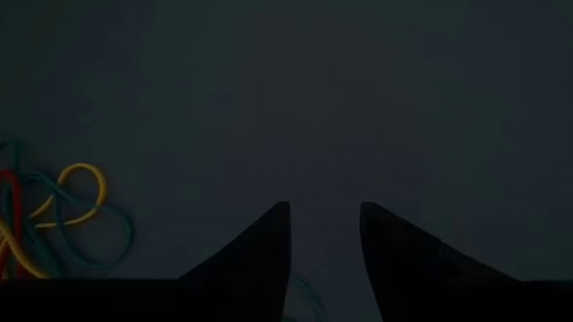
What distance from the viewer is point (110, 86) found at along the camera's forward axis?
18.0 centimetres

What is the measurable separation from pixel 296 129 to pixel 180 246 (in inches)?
3.52

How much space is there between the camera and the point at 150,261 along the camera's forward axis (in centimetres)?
17.6

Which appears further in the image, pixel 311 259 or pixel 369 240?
pixel 311 259

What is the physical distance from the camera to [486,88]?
156mm

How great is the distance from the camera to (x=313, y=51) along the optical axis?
0.546ft

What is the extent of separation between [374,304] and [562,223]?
0.334 ft

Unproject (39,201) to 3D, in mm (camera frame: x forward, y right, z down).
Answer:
(183, -139, 23)

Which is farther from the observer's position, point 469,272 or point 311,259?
point 311,259

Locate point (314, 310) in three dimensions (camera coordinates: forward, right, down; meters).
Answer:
(0.165, 0.015, 0.078)

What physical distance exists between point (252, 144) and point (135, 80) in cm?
7.5

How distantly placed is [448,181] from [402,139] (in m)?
0.031

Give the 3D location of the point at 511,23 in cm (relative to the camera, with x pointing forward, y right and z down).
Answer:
(15.4, 11.4, -6.9)

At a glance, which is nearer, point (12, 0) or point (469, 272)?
point (469, 272)

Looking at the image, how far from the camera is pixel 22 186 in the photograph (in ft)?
0.605

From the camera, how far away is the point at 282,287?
0.085m

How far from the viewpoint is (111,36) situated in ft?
0.592

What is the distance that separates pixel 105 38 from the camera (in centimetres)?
18.1

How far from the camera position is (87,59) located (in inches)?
7.16

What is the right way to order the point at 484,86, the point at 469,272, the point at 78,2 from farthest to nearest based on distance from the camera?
the point at 78,2 → the point at 484,86 → the point at 469,272

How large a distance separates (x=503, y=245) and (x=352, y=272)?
76mm

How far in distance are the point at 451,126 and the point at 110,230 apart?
19.1 centimetres

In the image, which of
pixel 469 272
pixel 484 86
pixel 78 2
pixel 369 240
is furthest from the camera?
pixel 78 2
